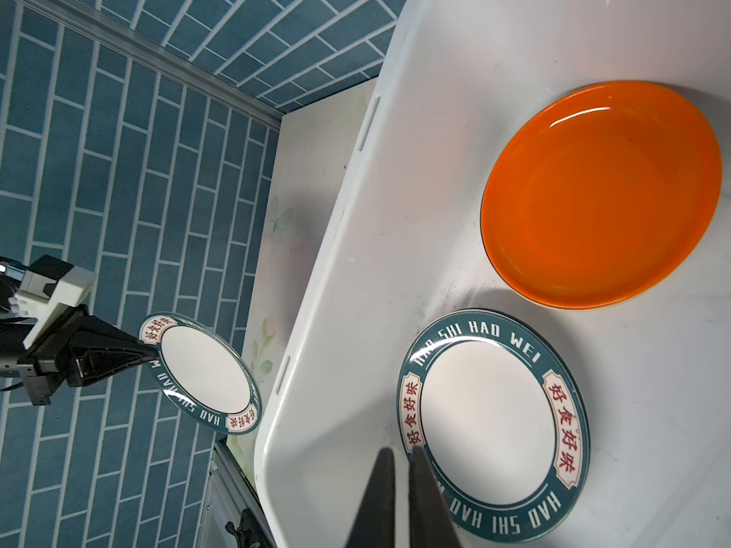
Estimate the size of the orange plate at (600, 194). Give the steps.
Actual size ≈ 14.8 cm
Opposite edges: (539, 112), (664, 278)
Apparent size = √((664 - 539)² + (278 - 112)²) = 208 px
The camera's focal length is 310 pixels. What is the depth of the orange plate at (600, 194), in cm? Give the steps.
Distance from the camera = focal length · actual size / apparent size = 310 · 14.8 / 208 = 22.1 cm
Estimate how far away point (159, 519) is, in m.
0.685
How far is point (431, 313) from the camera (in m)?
0.340
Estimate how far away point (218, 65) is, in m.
0.564
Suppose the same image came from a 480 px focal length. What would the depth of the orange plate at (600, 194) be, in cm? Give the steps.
Distance from the camera = focal length · actual size / apparent size = 480 · 14.8 / 208 = 34.2 cm
